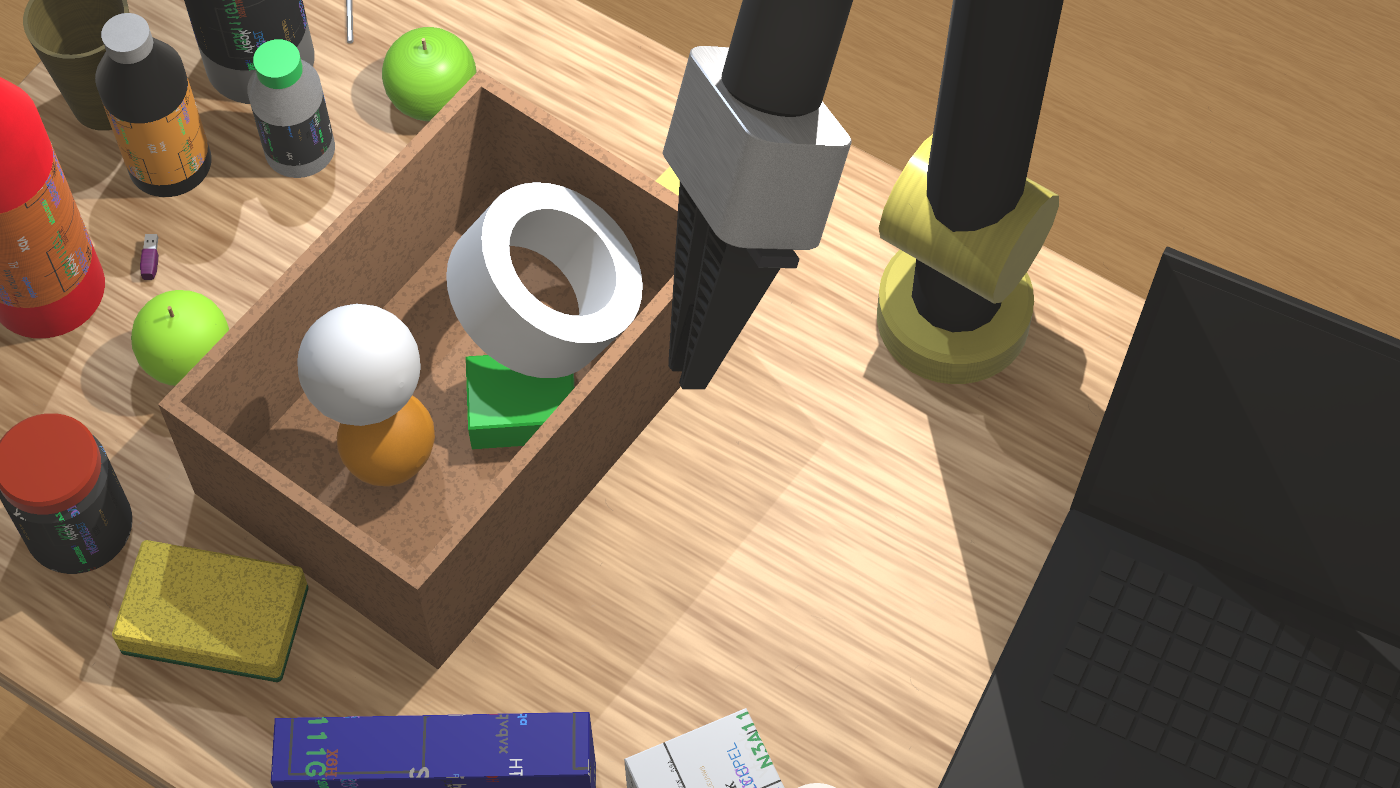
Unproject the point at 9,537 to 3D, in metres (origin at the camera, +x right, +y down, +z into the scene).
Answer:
(-0.433, 0.090, 1.618)

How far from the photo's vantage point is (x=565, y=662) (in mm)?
1575

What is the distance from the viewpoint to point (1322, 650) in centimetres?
156.1

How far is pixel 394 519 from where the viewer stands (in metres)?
1.618

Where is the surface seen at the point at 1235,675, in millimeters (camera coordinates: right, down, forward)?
(322, 169, 1554)

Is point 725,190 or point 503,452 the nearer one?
point 725,190

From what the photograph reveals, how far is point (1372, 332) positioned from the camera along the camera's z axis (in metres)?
1.456

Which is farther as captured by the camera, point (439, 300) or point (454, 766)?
point (439, 300)

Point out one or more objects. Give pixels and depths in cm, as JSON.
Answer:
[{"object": "block", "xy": [508, 402], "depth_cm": 162.3}, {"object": "box", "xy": [435, 751], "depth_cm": 145.5}]

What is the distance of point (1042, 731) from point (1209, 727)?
99 mm

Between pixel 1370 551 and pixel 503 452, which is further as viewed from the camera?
pixel 503 452

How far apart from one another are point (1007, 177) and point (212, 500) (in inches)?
21.03

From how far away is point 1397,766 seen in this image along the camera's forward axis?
1.527m

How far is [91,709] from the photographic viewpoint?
1563 mm

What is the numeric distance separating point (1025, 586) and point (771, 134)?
1.786 feet

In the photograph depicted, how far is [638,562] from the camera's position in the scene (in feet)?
5.270

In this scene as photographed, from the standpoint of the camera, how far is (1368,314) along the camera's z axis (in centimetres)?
264.8

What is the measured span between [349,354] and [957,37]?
406 mm
